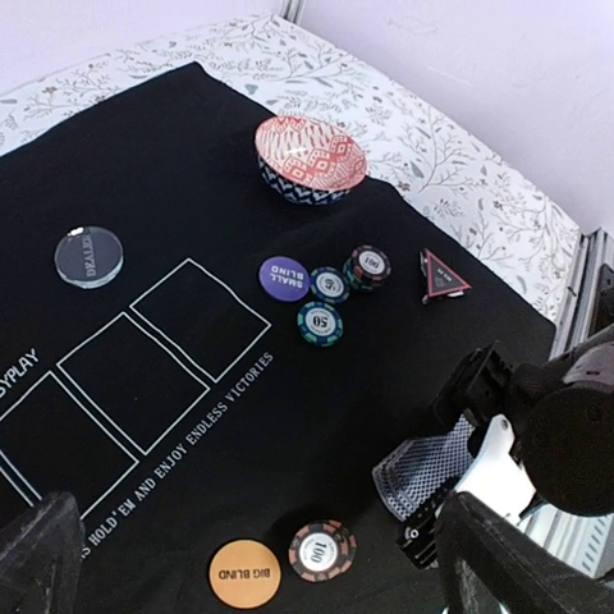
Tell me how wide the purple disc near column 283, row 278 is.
I'd say 4.7 cm.

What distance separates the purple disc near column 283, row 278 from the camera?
Around 38.7 cm.

